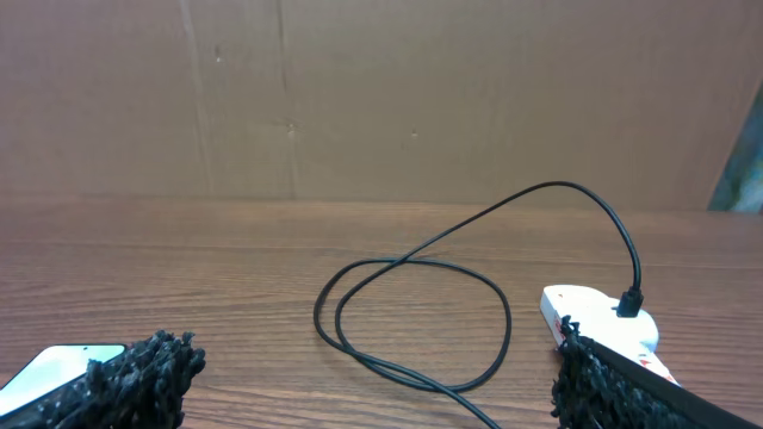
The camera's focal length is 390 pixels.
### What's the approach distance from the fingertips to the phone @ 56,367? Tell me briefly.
For the fingertips to be even with the phone @ 56,367, the arm must advance 162mm.

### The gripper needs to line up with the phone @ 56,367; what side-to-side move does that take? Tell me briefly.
Lining my fingers up with the phone @ 56,367 takes a sideways move of 267mm left.

